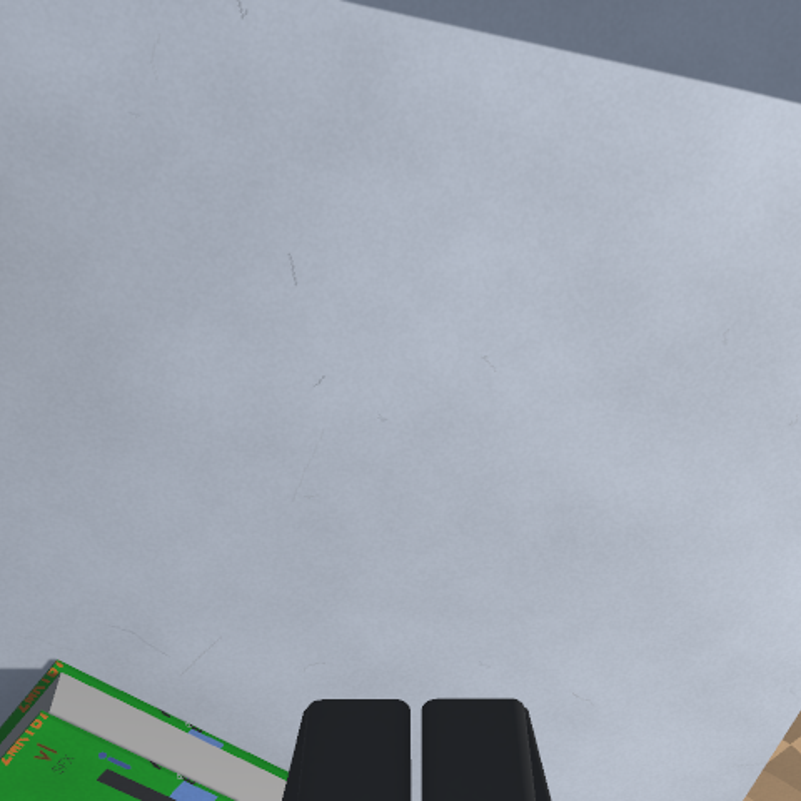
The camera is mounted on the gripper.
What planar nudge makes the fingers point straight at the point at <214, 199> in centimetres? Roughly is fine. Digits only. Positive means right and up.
-3, +2
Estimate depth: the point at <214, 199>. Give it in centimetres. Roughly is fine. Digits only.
17
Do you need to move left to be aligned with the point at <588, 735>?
No
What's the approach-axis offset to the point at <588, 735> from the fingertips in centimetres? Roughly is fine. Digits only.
9
